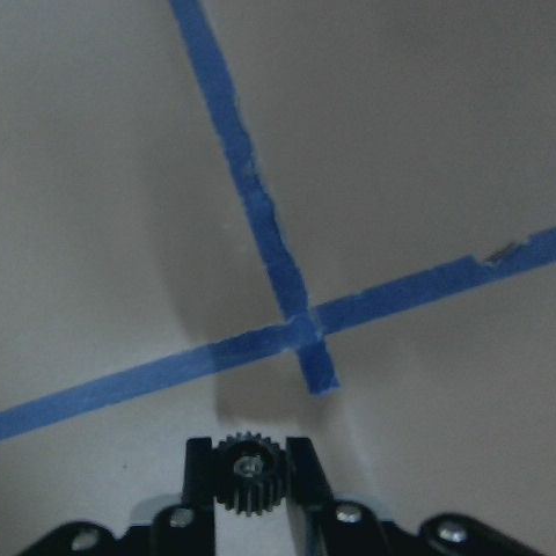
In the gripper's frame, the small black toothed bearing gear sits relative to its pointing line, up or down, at 0.6 cm up.
